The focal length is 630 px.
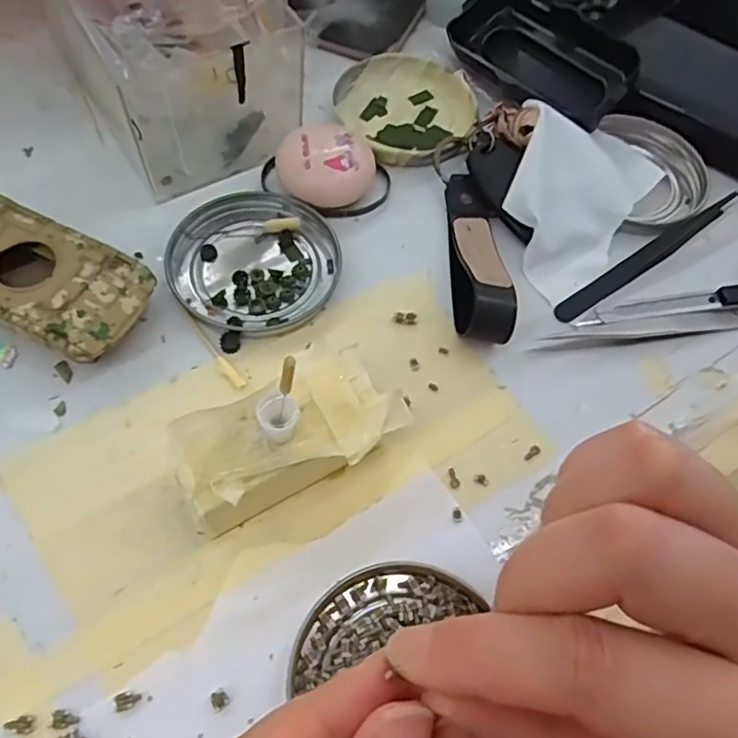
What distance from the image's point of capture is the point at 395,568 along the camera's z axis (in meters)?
0.236

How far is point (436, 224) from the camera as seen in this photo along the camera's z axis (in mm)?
323

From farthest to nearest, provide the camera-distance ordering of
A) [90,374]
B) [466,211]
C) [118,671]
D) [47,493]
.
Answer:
[466,211] → [90,374] → [47,493] → [118,671]

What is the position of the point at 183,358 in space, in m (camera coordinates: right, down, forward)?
(-0.082, -0.005, 0.279)

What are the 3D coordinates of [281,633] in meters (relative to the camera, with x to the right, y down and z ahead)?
(-0.032, 0.096, 0.229)

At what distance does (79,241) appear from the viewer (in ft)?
0.901

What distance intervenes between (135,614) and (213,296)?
0.456ft

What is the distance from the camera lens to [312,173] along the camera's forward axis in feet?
1.009

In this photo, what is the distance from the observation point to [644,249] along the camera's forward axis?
328 millimetres

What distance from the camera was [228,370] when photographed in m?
0.276

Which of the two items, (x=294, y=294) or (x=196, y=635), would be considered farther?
(x=294, y=294)

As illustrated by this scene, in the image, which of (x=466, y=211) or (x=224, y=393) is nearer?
(x=224, y=393)

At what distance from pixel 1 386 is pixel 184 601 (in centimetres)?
12.2

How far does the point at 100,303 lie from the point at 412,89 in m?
0.222

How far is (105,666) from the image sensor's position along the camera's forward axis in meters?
0.219

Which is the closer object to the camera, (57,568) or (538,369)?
(57,568)

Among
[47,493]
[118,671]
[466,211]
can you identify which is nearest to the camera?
[118,671]

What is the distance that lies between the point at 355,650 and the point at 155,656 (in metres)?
0.070

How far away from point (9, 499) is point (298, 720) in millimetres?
164

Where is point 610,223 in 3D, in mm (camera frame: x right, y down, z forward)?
(124, -75, 325)

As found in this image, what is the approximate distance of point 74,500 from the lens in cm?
24.6

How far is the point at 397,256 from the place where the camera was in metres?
0.315

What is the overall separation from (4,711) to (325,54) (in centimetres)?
35.1
